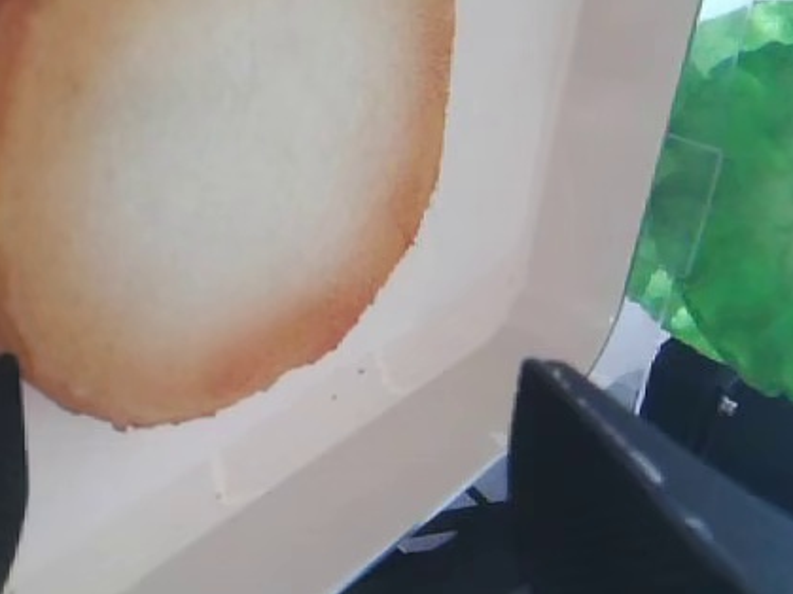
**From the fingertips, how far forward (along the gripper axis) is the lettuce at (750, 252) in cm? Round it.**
roughly 14 cm

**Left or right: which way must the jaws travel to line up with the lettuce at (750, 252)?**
right

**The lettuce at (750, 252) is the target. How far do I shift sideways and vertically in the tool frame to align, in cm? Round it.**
14 cm right, 5 cm down

